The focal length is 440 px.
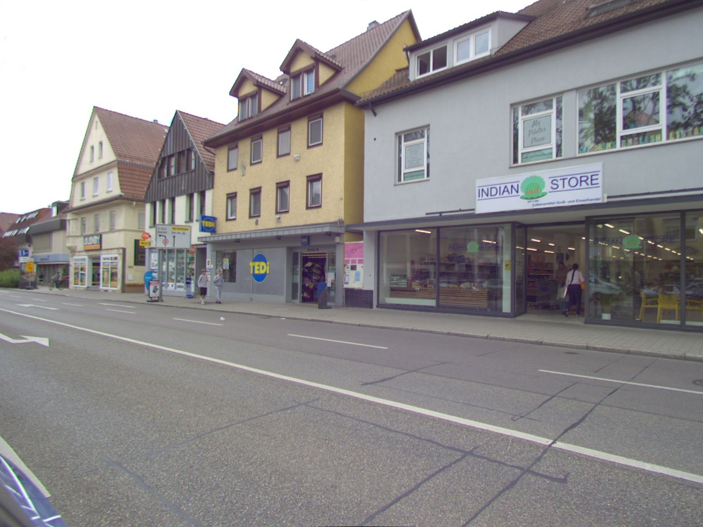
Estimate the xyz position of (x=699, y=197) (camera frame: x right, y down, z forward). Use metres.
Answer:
(7.64, -1.40, 9.40)

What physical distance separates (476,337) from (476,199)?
18.0 feet

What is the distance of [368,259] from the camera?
17.3 meters

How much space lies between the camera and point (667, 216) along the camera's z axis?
41.4 feet

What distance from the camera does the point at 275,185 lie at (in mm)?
21633

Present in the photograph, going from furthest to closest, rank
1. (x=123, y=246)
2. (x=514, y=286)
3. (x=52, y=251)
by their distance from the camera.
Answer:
(x=52, y=251) → (x=123, y=246) → (x=514, y=286)

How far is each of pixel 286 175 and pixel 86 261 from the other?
27372mm

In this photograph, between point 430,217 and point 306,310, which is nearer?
point 430,217

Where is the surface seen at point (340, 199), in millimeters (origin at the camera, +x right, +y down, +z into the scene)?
(-462, -2622, 18486)

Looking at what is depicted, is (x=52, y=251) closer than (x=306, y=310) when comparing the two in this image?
No

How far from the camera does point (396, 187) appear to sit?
1643 cm

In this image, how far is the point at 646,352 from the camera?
812cm

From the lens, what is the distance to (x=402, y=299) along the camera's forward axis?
1653cm

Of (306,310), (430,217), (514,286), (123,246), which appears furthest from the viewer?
(123,246)

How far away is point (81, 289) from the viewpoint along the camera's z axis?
1570 inches

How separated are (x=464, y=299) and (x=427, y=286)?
181 cm

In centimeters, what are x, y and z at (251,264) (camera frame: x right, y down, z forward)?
(-514, 5, 2269)

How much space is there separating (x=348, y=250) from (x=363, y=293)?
1892 mm

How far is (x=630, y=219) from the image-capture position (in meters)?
12.3

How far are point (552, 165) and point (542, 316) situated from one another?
450 centimetres

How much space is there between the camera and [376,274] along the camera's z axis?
56.2 feet

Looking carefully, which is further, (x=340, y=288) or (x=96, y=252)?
(x=96, y=252)

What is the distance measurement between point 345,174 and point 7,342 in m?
12.6
